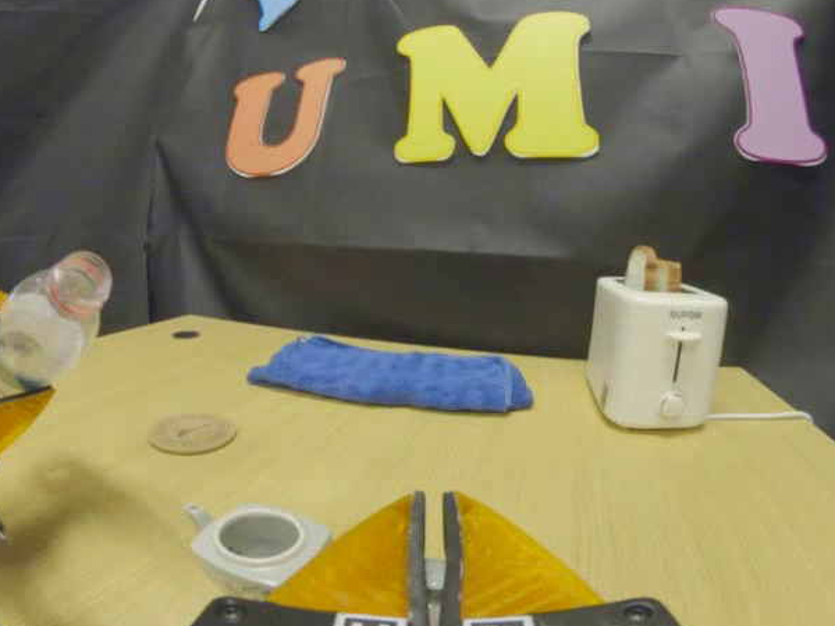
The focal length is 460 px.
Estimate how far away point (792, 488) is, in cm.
29.6
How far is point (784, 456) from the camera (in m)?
0.356
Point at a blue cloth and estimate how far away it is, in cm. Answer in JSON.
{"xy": [329, 369], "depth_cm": 58.5}
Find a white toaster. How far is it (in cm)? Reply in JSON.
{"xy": [656, 327], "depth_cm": 43.0}
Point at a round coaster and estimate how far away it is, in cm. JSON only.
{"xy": [187, 434], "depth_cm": 40.8}
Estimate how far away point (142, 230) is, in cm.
120.1
